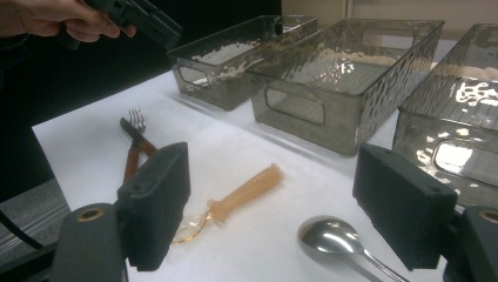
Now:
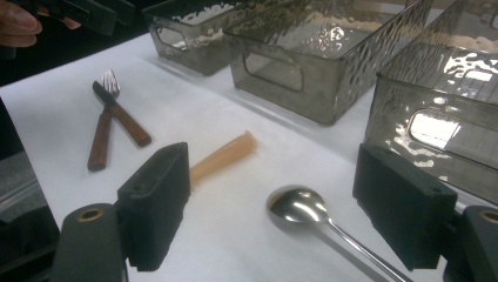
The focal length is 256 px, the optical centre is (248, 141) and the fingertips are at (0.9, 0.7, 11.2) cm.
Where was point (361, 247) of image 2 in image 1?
[395, 275]
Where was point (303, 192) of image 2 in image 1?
[332, 222]
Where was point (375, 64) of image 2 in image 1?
[391, 96]
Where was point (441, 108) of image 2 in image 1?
[465, 139]
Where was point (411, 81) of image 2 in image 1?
[428, 112]
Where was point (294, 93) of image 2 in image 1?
[315, 126]
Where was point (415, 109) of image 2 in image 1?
[439, 140]
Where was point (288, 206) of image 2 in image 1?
[318, 236]
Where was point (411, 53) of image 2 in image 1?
[427, 86]
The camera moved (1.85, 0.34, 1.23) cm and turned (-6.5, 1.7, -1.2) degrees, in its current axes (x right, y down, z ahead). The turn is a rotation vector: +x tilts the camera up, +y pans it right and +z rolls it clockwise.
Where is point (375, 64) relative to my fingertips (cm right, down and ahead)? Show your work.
Match in image 1: (391, 96)
Lens distortion: small
Corrected for the turn = (391, 96) rotated by (6.5, -1.7, 1.2) degrees = (386, 69)
Disparity in x = 386 - 375 = 11 px
Pixels from centre = 386 - 248 = 138 px
Depth = (focal length · move right - pixels from centre · move ahead) / disparity = (256 · 1.85 - 138 · 1.23) / 11 = (473.6 - 169.74) / 11 = 303.86 / 11 = 27.6 cm
Right of the camera = (x - centre x) · depth / focal length = (375 - 248) · 27.6 / 256 = 13.7 cm
Down from the camera = (y - centre y) · depth / focal length = (64 - 141) · 27.6 / 256 = -8.3 cm
From the fingertips = (right, down, depth) - fingertips = (13.7, -8.3, 27.6) - (0.9, 0.7, 11.2) = (12.8, -9.0, 16.4) cm
Between the fingers? no
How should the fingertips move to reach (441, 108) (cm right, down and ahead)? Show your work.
Match in image 1: (465, 139)
Lens distortion: small
Corrected for the turn = (465, 139) rotated by (6.5, -1.7, 1.2) degrees = (454, 115)
Disparity in x = 454 - 441 = 13 px
Pixels from centre = 454 - 248 = 206 px
Depth = (focal length · move right - pixels from centre · move ahead) / disparity = (256 · 1.85 - 206 · 1.23) / 13 = (473.6 - 253.38) / 13 = 220.22 / 13 = 16.9 cm
Right of the camera = (x - centre x) · depth / focal length = (441 - 248) · 16.9 / 256 = 12.7 cm
Down from the camera = (y - centre y) · depth / focal length = (108 - 141) · 16.9 / 256 = -2.2 cm
From the fingertips = (right, down, depth) - fingertips = (12.7, -2.2, 16.9) - (0.9, 0.7, 11.2) = (11.8, -2.9, 5.7) cm
Between the fingers? no
